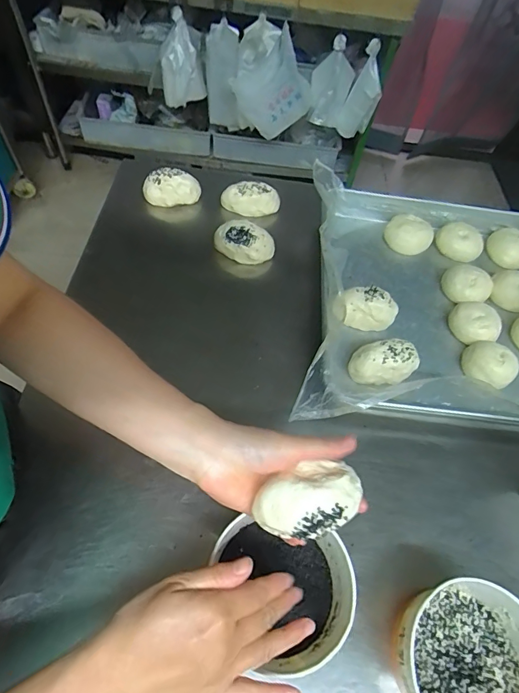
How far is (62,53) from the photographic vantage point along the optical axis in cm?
160.0

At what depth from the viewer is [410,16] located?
1297 millimetres

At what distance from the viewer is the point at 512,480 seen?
0.510m

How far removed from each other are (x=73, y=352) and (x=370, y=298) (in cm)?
39.2

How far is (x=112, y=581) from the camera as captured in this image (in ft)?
1.296

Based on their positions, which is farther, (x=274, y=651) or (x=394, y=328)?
(x=394, y=328)

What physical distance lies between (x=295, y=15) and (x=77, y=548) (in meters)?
1.654

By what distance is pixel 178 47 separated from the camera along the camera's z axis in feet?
4.722

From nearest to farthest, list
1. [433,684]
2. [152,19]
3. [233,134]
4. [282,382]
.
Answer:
[433,684], [282,382], [152,19], [233,134]

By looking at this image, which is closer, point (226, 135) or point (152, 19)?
point (152, 19)

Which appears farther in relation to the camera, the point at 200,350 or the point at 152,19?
the point at 152,19

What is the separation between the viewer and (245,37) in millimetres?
1440

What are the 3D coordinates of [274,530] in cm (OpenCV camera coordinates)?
(1.2, 14.6, 31.6)

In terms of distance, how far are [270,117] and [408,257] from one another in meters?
1.176

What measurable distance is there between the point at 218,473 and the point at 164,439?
0.166ft

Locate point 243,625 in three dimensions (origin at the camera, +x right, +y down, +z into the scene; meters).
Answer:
(-0.011, 0.203, 0.290)

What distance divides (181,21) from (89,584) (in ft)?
5.607

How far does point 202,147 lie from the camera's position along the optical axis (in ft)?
6.229

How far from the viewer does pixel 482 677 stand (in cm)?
36.5

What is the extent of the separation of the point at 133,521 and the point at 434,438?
391 millimetres

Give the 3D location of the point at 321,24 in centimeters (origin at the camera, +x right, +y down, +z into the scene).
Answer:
(21.3, -110.4, 138.0)

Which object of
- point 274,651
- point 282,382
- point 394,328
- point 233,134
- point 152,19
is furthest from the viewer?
point 233,134

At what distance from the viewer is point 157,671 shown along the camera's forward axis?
259mm
